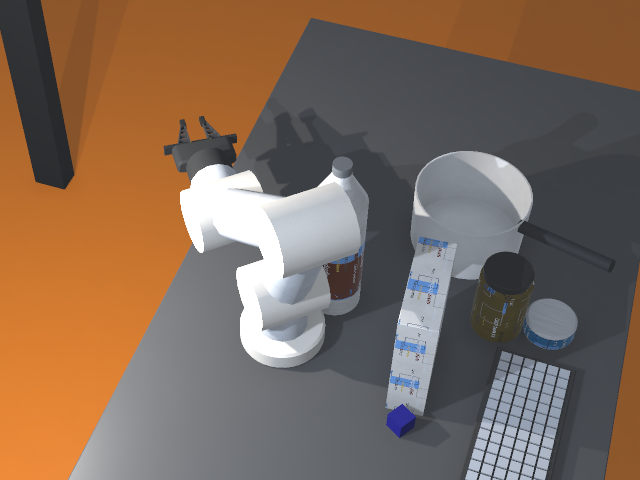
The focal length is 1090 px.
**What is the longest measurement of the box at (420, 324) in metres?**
About 0.26 m, I think.

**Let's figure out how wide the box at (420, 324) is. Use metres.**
About 0.06 m, judging by the image.

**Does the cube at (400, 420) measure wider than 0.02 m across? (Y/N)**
Y

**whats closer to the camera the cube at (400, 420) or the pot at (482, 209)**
Looks like the cube.

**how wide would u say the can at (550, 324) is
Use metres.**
My estimate is 0.08 m.

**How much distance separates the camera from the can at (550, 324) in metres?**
Close to 1.78 m.

